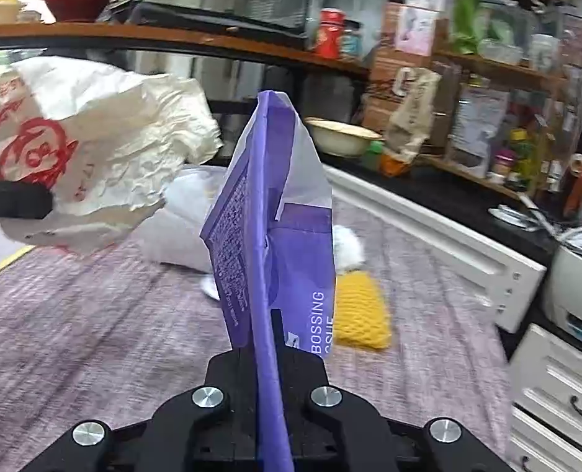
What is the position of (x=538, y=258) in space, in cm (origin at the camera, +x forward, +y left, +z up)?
(60.0, -45.9, -4.3)

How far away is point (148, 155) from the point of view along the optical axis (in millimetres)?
193

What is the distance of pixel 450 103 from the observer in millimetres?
938

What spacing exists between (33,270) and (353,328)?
1.076ft

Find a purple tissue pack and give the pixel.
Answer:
[263,224]

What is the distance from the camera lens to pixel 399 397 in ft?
0.928

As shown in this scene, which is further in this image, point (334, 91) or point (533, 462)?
point (334, 91)

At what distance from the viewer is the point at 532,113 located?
814 mm

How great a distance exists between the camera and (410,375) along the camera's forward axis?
31.1 centimetres

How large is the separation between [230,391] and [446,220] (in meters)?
0.724

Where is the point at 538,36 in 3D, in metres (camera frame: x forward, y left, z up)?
(0.644, -0.573, 0.446)

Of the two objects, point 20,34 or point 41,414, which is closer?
point 41,414

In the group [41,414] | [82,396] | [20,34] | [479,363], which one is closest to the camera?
[41,414]

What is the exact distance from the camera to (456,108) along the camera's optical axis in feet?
3.015

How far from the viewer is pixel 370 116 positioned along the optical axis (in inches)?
45.14

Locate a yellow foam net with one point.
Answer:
(362, 311)

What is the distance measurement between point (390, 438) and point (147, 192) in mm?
170

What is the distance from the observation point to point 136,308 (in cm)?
32.5

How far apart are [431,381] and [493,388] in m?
0.068
